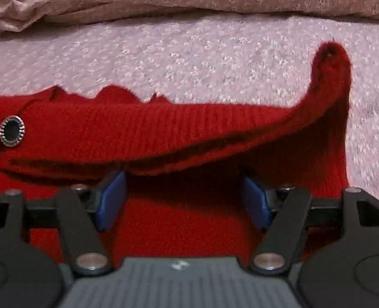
Input: What distance is the surface at (304, 201) from the camera at?
(A) 13.4 centimeters (B) 8.8 centimeters (C) 5.8 centimeters (D) 20.3 centimeters
Output: B
Input: What is the depth value of the surface at (358, 3)?
(A) 42.4 centimeters (B) 20.3 centimeters
Output: A
Input: distance from camera to the surface at (267, 65)?
(A) 35.7 centimeters (B) 23.1 centimeters
Output: A
Input: how far apart the surface at (304, 201) and the surface at (358, 3)
(A) 77.6 centimeters (B) 50.5 centimeters
Output: B
Input: In this picture, how far from the camera is the surface at (99, 71)?
(A) 37.3 centimeters (B) 25.9 centimeters (C) 18.1 centimeters (D) 12.6 centimeters
Output: A
Input: Guess how far the surface at (30, 127) is from the lens.
(A) 16.6 centimeters (B) 10.6 centimeters (C) 26.0 centimeters (D) 40.8 centimeters
Output: A
Input: The surface at (41, 20) is how far from the camera?
(A) 23.4 centimeters (B) 15.4 centimeters (C) 35.5 centimeters (D) 54.1 centimeters
Output: D
